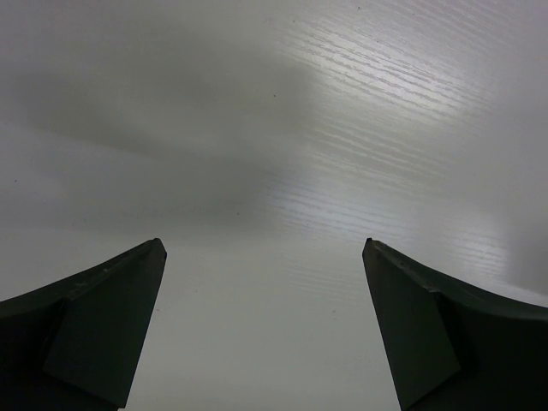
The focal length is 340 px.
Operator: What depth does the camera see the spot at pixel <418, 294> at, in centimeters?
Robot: The estimated depth of the spot at pixel <418, 294> from the camera is 9.4 centimeters.
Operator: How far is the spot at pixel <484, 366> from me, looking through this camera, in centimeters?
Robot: Looking through the camera, the spot at pixel <484, 366> is about 6.4 centimeters away.
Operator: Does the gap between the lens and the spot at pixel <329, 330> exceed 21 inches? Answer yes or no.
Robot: No.
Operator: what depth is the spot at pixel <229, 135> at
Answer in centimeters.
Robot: In camera coordinates, the spot at pixel <229, 135> has a depth of 18.2 centimeters.
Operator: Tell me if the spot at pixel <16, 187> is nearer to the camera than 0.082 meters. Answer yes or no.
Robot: No.
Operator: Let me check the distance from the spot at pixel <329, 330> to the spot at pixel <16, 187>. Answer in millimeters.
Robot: The spot at pixel <329, 330> and the spot at pixel <16, 187> are 226 millimeters apart.
